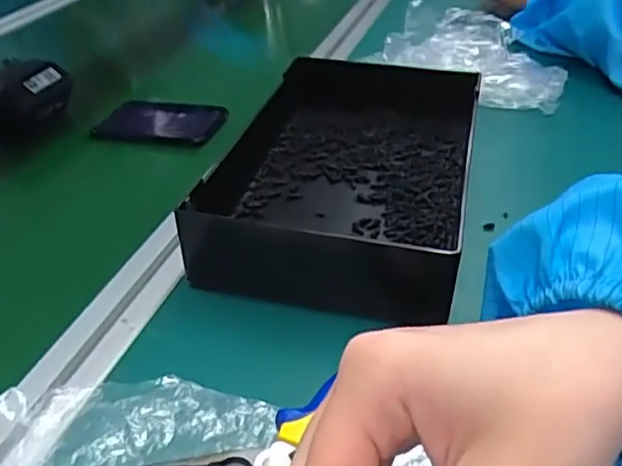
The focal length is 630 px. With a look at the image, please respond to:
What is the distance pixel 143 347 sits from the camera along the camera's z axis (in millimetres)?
355

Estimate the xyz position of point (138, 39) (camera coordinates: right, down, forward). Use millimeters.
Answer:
(-417, -468, 1526)

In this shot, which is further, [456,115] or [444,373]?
[456,115]

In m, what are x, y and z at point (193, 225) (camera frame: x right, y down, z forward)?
(-0.067, -0.004, 0.361)

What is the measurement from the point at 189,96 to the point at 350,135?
121.2 centimetres

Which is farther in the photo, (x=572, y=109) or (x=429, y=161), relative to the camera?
(x=572, y=109)

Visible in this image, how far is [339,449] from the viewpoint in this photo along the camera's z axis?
0.162 m

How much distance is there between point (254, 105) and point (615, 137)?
1.274 m

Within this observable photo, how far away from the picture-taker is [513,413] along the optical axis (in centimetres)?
15.9

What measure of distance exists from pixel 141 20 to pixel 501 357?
1.498 meters

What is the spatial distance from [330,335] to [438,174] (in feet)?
0.524

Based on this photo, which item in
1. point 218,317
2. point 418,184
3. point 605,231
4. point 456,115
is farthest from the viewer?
point 456,115

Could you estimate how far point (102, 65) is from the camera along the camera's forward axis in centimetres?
154.7

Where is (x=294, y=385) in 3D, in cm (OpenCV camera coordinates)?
(-0.9, 8.6, 35.3)

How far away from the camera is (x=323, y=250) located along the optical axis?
344 millimetres

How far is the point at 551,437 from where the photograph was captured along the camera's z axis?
0.159m

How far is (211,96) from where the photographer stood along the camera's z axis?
170.6cm

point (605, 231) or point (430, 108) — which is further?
point (430, 108)

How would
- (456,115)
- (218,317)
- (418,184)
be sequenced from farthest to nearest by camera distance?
(456,115)
(418,184)
(218,317)

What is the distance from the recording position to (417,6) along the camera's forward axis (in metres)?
0.711

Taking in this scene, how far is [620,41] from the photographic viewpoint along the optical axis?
60.0 centimetres

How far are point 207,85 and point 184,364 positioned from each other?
1.386 m
